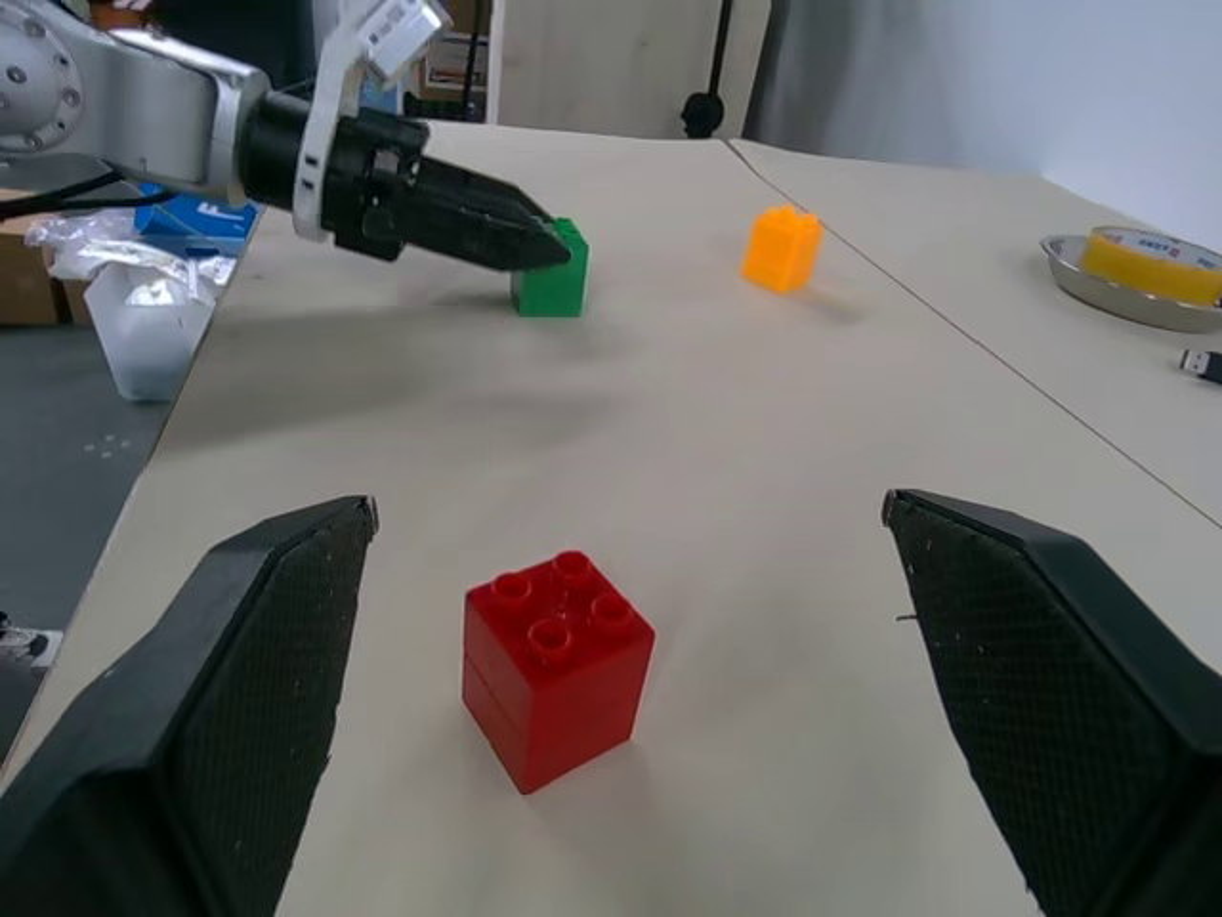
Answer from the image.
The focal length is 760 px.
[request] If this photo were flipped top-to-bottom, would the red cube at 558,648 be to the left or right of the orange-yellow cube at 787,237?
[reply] left
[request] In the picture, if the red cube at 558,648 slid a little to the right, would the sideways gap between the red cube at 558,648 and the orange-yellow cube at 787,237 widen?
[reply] no
